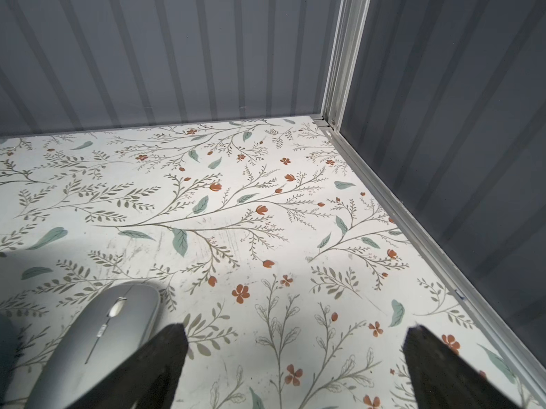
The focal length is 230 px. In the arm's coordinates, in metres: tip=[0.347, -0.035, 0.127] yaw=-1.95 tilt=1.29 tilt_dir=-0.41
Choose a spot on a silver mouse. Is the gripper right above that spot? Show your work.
Silver mouse: pixel (100, 339)
Spot straight below the gripper: (281, 400)
Error right in the image ≈ -0.135 m
Error up in the image ≈ 0.025 m
Image right, in the arm's axes = (cos(yaw), sin(yaw)) = (cos(-1.95), sin(-1.95)) = (-0.370, -0.929)
Image up, in the arm's axes = (-sin(yaw), cos(yaw)) = (0.929, -0.370)
Move = error right * image right + error up * image up = -0.135 * (-0.370, -0.929) + 0.025 * (0.929, -0.370) = (0.073, 0.116) m
Target = tip + move = (0.347, -0.035) + (0.073, 0.116) = (0.420, 0.081) m
Distance to move = sqrt(0.073^2 + 0.116^2) = 0.137 m
Lined up (within 0.02 m)? 0.137 >= 0.02, so no
